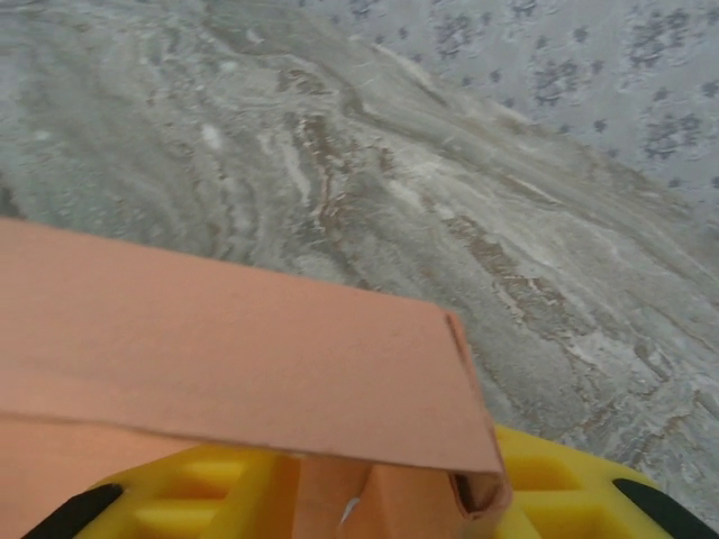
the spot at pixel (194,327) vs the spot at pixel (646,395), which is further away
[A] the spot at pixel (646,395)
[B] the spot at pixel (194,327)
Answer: [A]
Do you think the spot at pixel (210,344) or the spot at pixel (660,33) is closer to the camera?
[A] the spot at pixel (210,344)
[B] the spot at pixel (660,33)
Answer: [A]
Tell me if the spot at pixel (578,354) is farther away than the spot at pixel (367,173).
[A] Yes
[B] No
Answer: [B]
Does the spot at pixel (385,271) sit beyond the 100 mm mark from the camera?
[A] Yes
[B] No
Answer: [A]
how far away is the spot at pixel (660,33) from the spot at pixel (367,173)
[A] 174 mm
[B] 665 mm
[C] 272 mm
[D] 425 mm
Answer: [C]
